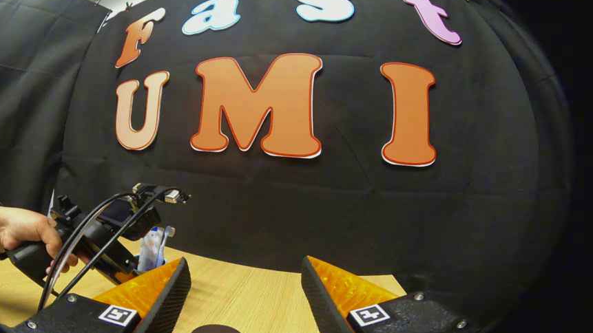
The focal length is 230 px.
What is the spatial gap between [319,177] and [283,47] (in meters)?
0.378

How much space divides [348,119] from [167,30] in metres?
0.687

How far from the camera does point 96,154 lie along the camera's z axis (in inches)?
22.16

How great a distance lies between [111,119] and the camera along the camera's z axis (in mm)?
551

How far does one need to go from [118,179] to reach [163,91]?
0.388 metres

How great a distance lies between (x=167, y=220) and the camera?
56.5 cm

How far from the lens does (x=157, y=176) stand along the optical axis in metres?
0.550

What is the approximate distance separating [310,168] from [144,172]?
1.636ft

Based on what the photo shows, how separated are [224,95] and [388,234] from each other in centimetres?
57.7

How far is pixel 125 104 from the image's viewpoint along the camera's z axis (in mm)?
547

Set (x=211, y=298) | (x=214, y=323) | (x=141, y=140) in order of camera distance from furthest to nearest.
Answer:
(x=141, y=140)
(x=211, y=298)
(x=214, y=323)

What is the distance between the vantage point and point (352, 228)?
512 millimetres

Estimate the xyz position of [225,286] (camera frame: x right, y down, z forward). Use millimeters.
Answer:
(-169, 366, 481)

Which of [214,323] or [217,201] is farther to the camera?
[217,201]

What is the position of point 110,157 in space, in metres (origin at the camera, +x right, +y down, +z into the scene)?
(-0.639, -0.037, 0.562)

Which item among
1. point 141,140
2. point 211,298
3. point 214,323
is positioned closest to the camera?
point 214,323

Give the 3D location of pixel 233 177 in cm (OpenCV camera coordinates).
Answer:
(-15.5, 3.2, 52.4)

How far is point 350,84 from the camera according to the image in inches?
18.64

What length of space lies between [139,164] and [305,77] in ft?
1.854

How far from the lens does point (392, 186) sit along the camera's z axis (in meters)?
0.490

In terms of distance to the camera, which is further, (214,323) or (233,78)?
(233,78)

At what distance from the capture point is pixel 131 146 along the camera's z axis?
1.811 feet
